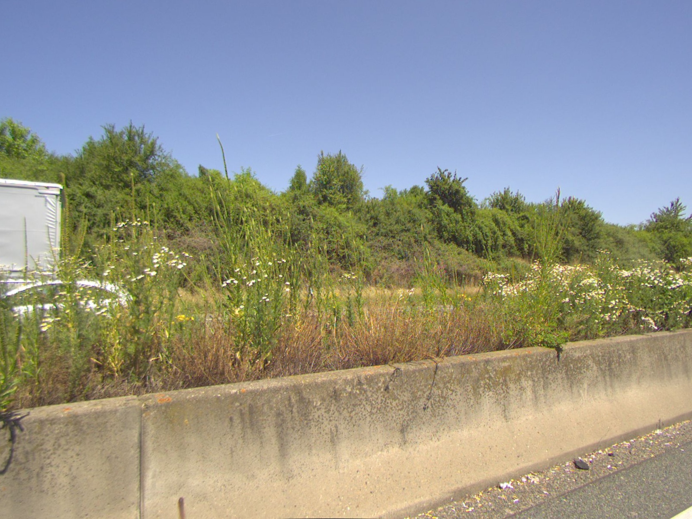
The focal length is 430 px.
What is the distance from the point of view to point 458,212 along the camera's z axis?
3878 cm

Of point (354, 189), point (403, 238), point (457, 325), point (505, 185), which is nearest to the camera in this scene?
point (457, 325)

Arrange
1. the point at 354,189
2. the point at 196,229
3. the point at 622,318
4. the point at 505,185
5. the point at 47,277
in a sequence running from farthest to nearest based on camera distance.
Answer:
the point at 505,185
the point at 354,189
the point at 196,229
the point at 622,318
the point at 47,277

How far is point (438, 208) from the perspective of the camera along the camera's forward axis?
36.9 meters

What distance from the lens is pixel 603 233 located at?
50755 mm

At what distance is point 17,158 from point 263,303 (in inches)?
1297

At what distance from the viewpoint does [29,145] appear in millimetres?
30274

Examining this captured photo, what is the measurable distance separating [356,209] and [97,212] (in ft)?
108

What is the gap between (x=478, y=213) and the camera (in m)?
38.7

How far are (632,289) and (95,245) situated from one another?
6050 millimetres

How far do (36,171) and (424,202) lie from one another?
2884 centimetres

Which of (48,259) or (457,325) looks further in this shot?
(457,325)

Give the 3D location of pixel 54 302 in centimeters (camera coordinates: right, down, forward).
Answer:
(-170, 24, 244)

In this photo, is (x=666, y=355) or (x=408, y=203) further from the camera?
(x=408, y=203)

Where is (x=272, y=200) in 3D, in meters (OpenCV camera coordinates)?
(-4.93, -3.76, 28.28)

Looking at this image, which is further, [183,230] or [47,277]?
[183,230]

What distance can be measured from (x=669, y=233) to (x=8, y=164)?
230 ft

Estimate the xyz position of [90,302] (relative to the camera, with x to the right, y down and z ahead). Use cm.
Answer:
(-169, 27, 277)

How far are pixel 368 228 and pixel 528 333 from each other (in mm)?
28983

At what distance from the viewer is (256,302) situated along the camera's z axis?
272cm

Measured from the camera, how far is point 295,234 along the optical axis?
27799mm

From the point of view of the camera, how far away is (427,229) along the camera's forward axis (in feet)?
118

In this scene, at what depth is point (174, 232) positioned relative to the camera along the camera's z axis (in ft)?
79.1
